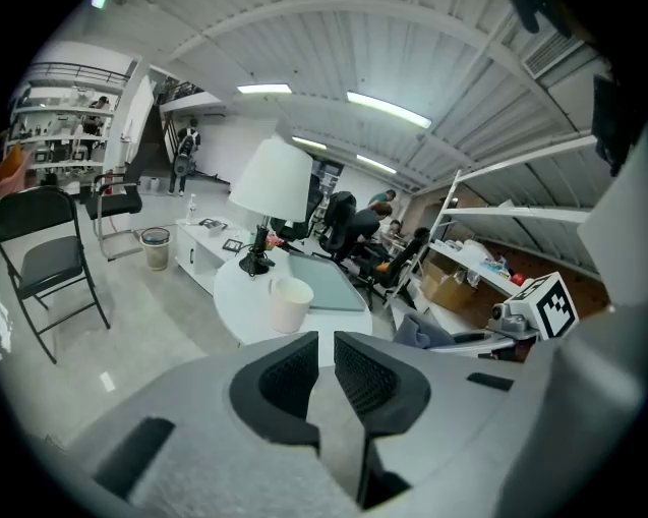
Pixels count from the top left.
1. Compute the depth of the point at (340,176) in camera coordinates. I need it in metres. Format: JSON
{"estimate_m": 4.780}
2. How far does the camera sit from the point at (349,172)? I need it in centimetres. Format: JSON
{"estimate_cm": 471.9}
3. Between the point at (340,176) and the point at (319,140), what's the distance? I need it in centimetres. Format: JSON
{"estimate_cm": 132.0}
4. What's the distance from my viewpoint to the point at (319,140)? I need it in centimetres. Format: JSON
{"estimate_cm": 402.0}
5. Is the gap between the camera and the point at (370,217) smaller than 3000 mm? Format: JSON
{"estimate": true}
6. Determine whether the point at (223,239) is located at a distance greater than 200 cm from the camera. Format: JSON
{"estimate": false}
